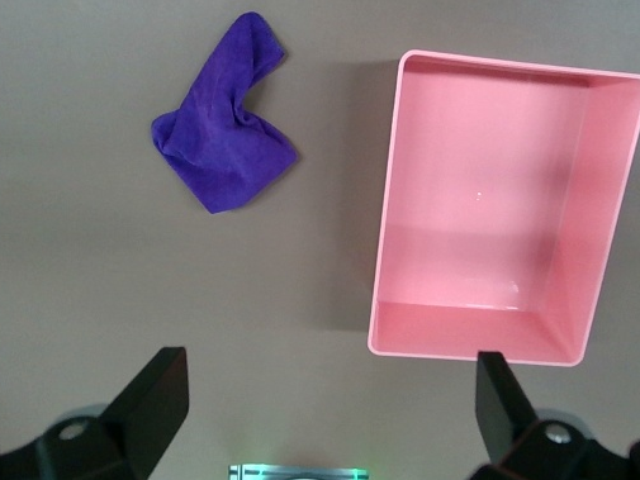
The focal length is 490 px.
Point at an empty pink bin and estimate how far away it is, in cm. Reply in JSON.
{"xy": [467, 346], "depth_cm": 55.1}
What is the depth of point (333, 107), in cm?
55.8
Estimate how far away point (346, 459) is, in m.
0.70
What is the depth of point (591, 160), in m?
0.54
